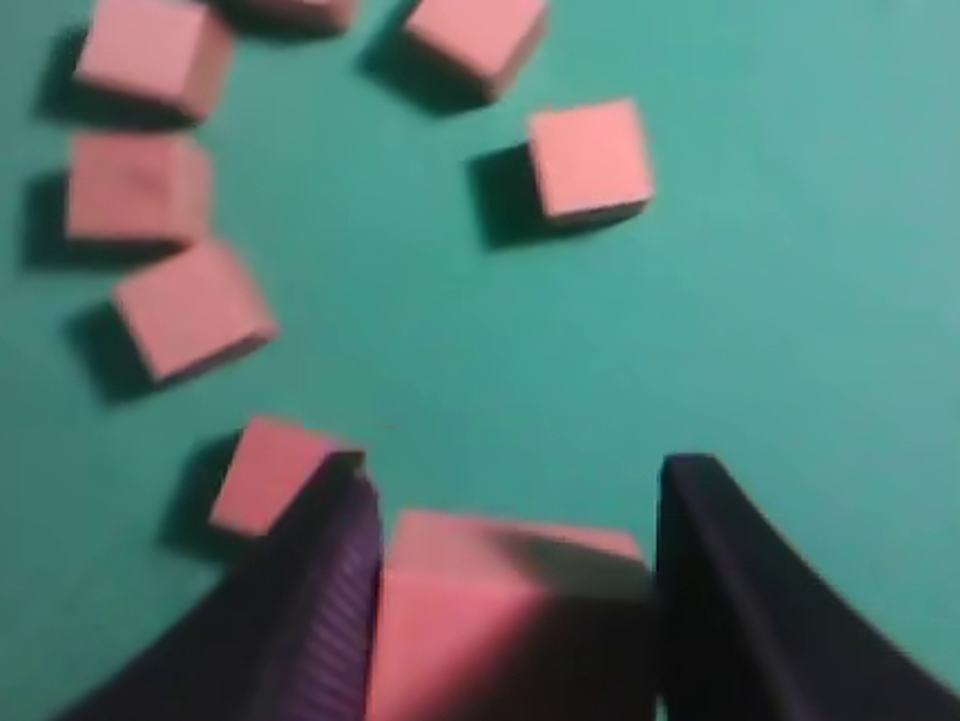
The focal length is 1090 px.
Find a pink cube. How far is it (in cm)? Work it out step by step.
Pixel: (512, 643)
Opposite edges: (377, 645), (654, 671)
Apparent size = √((654 − 377)² + (671 − 645)²) = 278 px
True size ≈ 2.7 cm
Depth = focal length × true size / apparent size = 1090 × 2.7 / 278 = 10.6 cm
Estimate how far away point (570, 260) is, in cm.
33.9
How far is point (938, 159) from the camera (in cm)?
34.6
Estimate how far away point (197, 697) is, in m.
0.07
